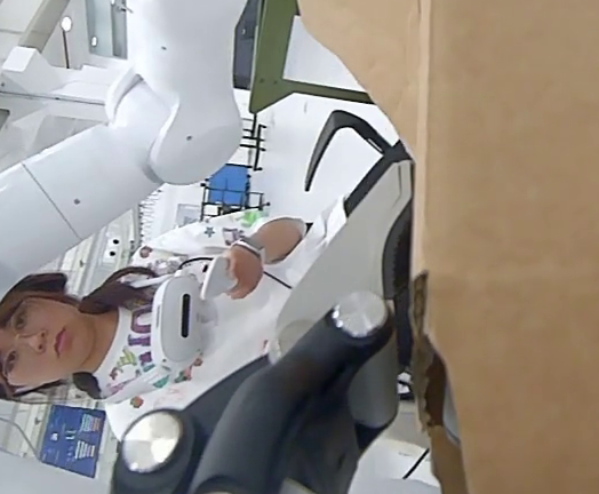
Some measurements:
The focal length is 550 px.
Query: Camera distance of the surface at 344,248 in millimeters?
Result: 104 mm
Query: How far away does the surface at 8,312 sit from the point where this was shot in millimeters?
Result: 1019 mm
Query: Find which of the surface at 345,289 and the surface at 298,244 lies farther from the camera.
Result: the surface at 298,244
Query: Next: the surface at 527,72 or the surface at 388,220, which is closer to the camera?
Result: the surface at 527,72
Query: What's the range from the camera to the surface at 425,8 in millimeters?
Result: 94 mm
Query: Estimate how far the surface at 527,72 lies from the surface at 344,248 in the physical scene. Measure in millimeters.
Result: 46 mm
